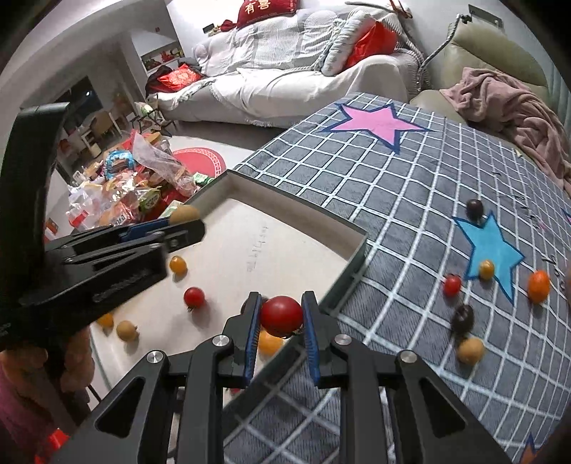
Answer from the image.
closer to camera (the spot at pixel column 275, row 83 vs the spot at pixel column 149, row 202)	spot at pixel column 149, row 202
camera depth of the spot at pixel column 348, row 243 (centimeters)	21.2
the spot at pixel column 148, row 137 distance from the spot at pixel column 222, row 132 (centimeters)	117.2
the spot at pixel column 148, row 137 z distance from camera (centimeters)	65.7
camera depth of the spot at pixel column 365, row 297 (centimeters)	18.7
